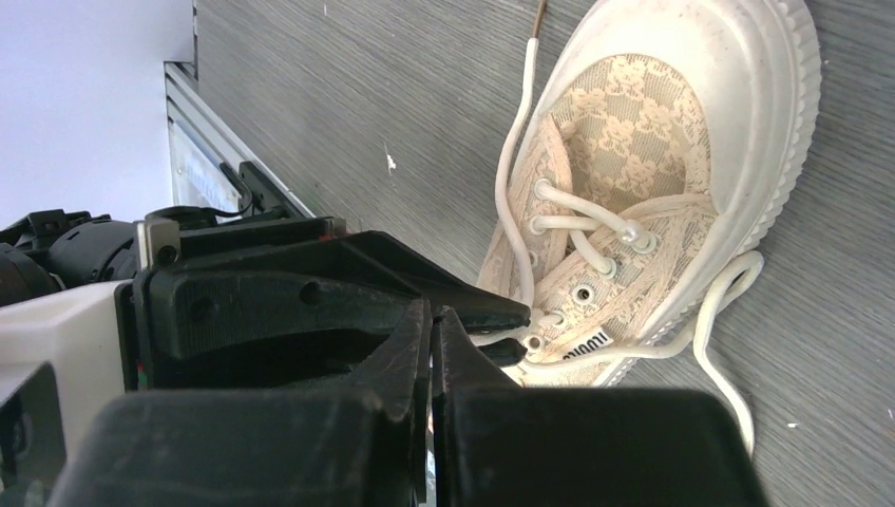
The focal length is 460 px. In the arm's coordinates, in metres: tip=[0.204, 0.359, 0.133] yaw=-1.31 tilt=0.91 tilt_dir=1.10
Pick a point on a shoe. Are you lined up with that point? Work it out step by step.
Shoe: pixel (644, 194)
Spot straight below the gripper: (540, 266)
Error right in the picture ≈ 0.031 m
Error up in the picture ≈ 0.032 m
Picture right, in the arm's axes = (cos(yaw), sin(yaw)) = (cos(-1.31), sin(-1.31)) = (0.258, -0.966)
Picture up, in the arm's axes = (-sin(yaw), cos(yaw)) = (0.966, 0.258)
Move = error right × picture right + error up × picture up = 0.031 × (0.258, -0.966) + 0.032 × (0.966, 0.258) = (0.039, -0.022) m
New position = tip + move = (0.204, 0.359) + (0.039, -0.022) = (0.243, 0.337) m
Distance to move = √(0.039² + (-0.022)²) = 0.045 m
Lined up (within 0.02 m)? 0.045 ≥ 0.02, so no
